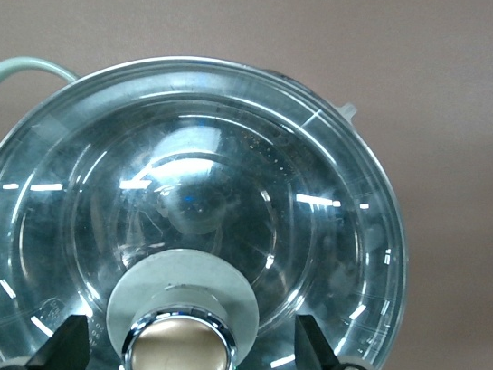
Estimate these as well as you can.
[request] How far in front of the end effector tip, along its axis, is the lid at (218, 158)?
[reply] Around 1.5 inches
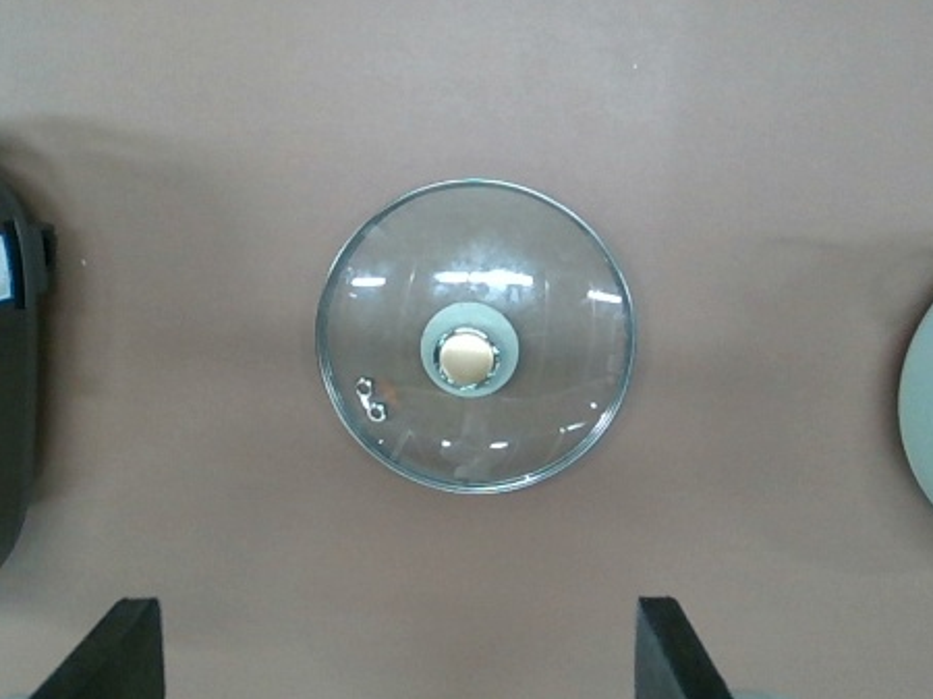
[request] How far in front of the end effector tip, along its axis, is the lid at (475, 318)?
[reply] Around 16.0 inches
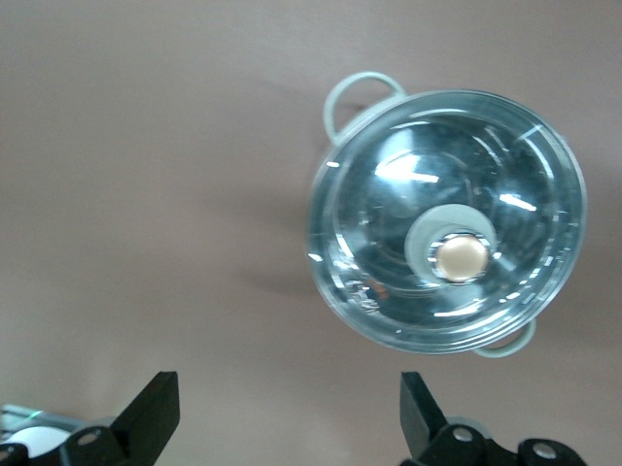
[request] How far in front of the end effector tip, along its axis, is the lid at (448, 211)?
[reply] Around 5.5 inches
